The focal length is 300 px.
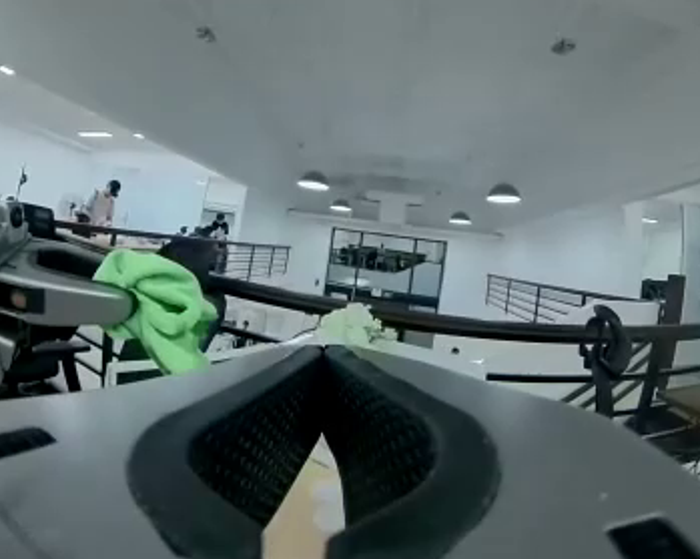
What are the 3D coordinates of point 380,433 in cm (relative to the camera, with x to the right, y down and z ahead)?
(0.9, 4.6, 9.0)

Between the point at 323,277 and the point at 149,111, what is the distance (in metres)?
5.551

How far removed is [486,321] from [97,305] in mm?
1305

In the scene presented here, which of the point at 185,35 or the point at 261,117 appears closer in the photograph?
the point at 185,35

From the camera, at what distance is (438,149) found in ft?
15.722

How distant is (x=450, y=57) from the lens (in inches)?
108.92

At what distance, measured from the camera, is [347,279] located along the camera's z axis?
25.701 ft

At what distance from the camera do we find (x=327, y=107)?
3839mm

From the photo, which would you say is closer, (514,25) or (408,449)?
(408,449)

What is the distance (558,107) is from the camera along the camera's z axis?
3228mm

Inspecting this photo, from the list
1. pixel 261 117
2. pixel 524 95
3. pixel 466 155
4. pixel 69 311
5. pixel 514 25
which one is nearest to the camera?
pixel 69 311

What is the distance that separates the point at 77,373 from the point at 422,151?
5240 mm

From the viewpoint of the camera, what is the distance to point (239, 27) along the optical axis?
7.488 ft

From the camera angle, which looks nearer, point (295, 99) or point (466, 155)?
point (295, 99)

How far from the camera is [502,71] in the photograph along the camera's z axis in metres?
2.834

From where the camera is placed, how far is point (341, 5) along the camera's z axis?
212.5 centimetres

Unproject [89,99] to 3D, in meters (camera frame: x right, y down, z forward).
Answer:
(-3.019, -1.894, 2.315)

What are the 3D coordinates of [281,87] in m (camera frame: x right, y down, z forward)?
(-0.878, -2.477, 3.326)

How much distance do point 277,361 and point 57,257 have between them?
0.239 metres

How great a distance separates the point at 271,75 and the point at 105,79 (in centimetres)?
203.5

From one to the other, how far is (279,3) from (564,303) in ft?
18.213

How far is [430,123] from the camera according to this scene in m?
4.107

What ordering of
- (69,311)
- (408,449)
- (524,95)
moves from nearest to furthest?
(408,449), (69,311), (524,95)
